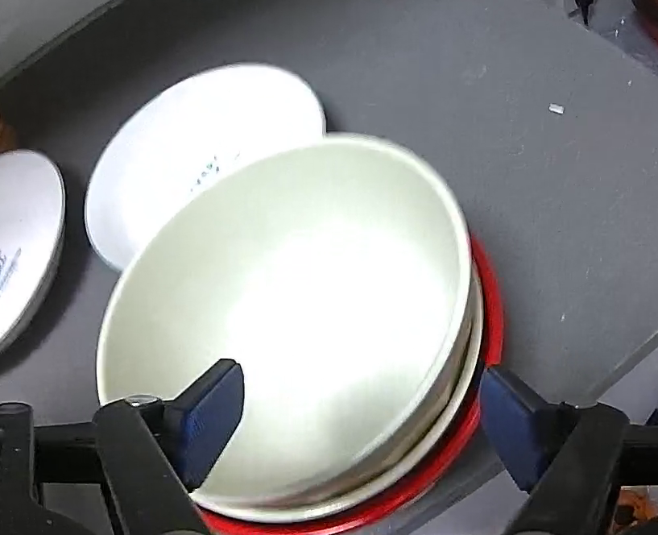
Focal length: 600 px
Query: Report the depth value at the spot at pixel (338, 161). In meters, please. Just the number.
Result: 0.239
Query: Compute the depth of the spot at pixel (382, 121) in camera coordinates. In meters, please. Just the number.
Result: 0.375
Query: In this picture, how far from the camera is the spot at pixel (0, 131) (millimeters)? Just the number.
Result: 467
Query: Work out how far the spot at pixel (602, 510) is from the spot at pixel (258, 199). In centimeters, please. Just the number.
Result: 21.5
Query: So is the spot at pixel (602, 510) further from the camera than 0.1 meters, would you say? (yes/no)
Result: no
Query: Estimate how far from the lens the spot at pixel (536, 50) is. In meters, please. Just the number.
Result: 0.370
